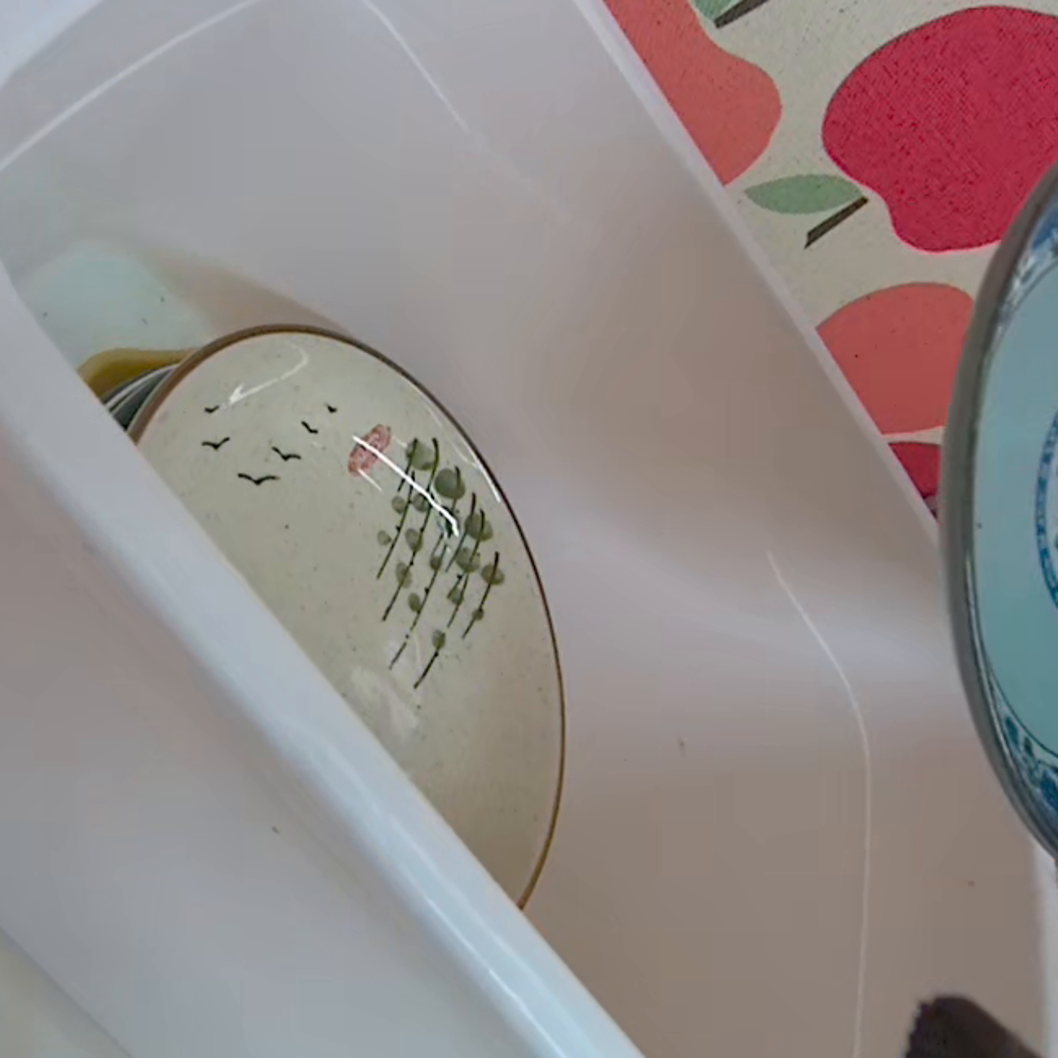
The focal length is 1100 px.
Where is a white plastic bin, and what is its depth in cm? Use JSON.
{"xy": [286, 87], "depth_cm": 32.4}
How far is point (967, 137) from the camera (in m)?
0.603
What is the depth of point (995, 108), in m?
0.586
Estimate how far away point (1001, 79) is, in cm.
57.0
